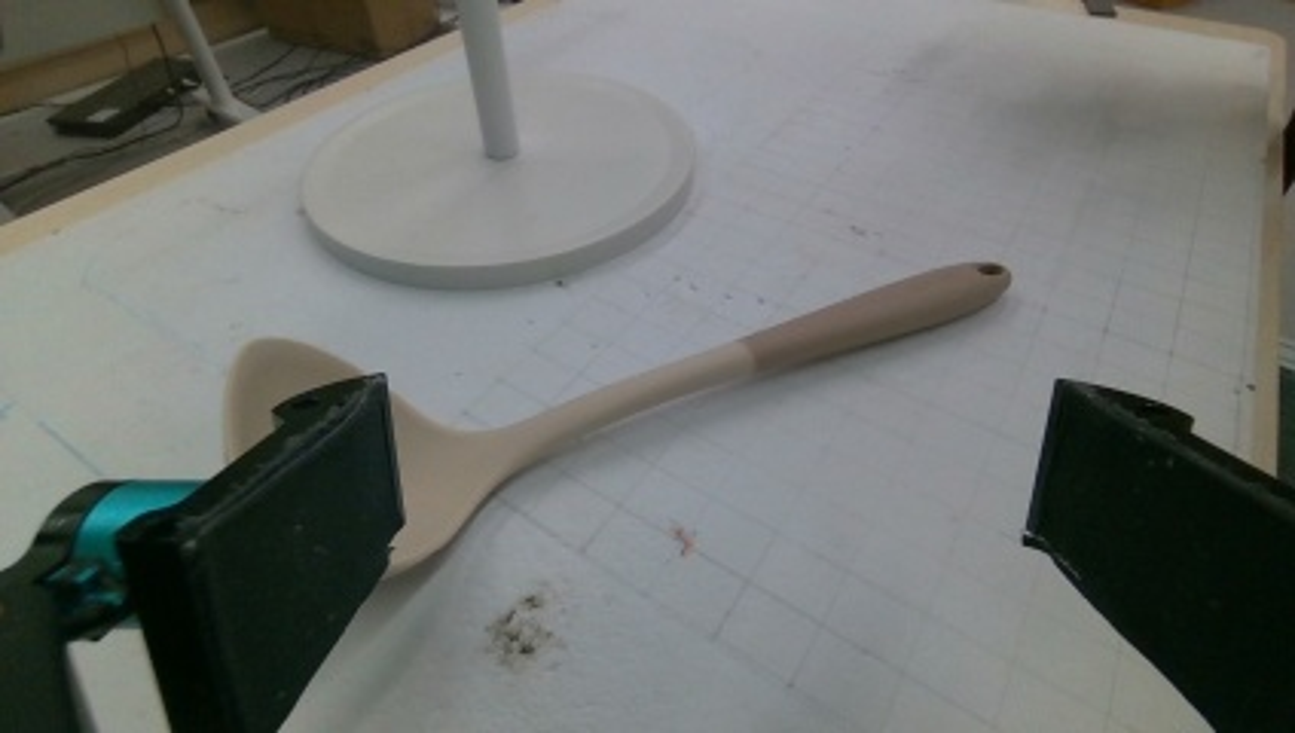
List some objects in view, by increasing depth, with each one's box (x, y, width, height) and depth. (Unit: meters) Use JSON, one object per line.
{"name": "beige ladle", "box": [226, 263, 785, 314], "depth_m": 0.225}
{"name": "white round stand", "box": [302, 73, 391, 214], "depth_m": 0.334}
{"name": "black electronic device", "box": [46, 58, 153, 79], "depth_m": 1.848}

